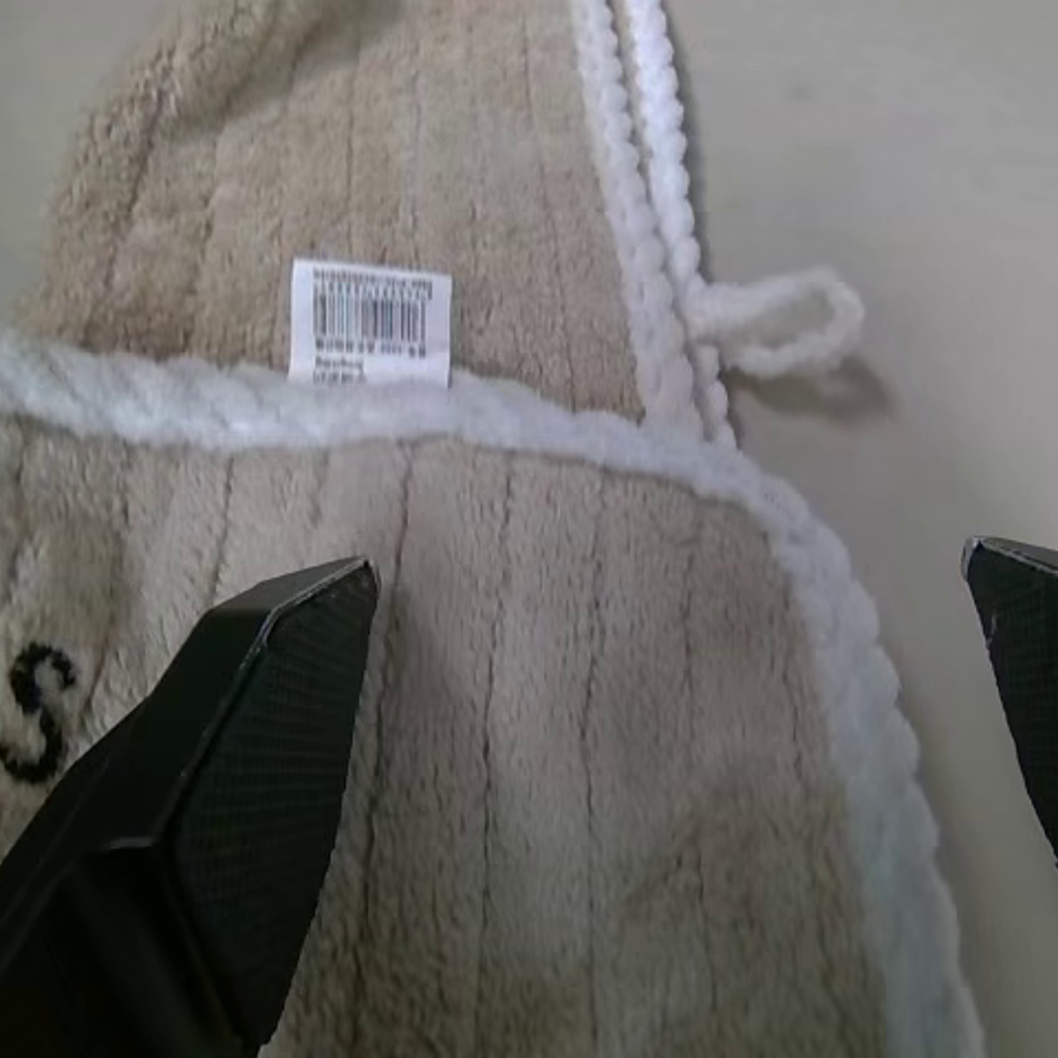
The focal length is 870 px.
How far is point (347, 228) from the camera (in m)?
0.142
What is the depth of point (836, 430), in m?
0.151
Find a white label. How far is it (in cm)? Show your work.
Pixel: (371, 318)
Opposite edges: (292, 320), (451, 325)
Size in the image = √((451 - 292)² + (325 - 320)²) = 159 px
Physical size ≈ 2.3 cm
Distance = focal length × physical size / size in the image = 870 × 2.3 / 159 = 12.6 cm
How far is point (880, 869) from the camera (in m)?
0.090
